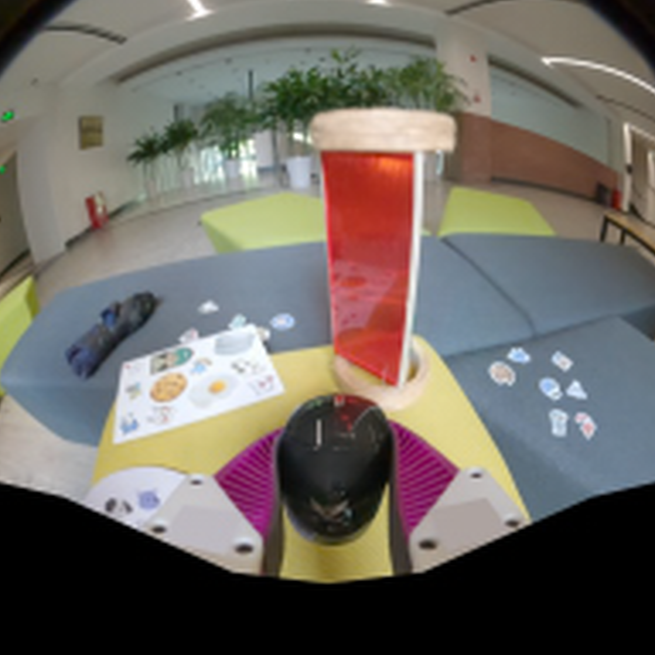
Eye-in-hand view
camera depth of the point at x=202, y=267 (m): 0.71
depth to the point at x=141, y=107 (m): 3.77
farther from camera (the point at x=325, y=452 vs the point at x=455, y=353): point at x=455, y=353
estimated depth of the point at x=434, y=206 (m): 2.67
the point at x=189, y=83 → the point at x=455, y=353 length (m): 6.33
the point at x=189, y=83 depth (from camera) (m): 3.69
3D dist the point at x=325, y=66 to the point at x=434, y=206 (m): 2.63
